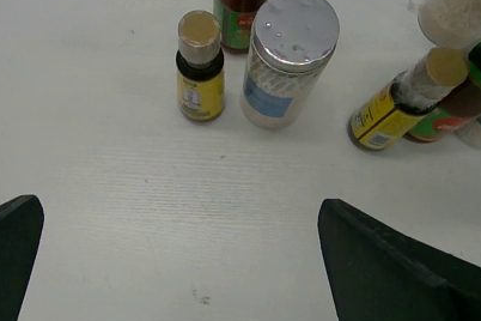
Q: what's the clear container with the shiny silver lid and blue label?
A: It looks like a seasoning shaker or jar with white contents.
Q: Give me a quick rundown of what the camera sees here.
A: Several small bottles and shaker-style containers stand toward the top of the view, some cut off by the frame. The area in front of them is mostly clear, and dark gripper fingers show at the lower left and lower right.
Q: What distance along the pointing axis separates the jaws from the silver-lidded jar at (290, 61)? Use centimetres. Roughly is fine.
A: 15
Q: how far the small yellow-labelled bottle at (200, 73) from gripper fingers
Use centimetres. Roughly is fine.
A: 21
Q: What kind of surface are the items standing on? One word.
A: Table
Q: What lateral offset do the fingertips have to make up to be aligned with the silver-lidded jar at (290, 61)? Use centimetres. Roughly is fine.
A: right by 6
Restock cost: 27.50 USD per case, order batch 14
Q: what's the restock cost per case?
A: 27.50 USD
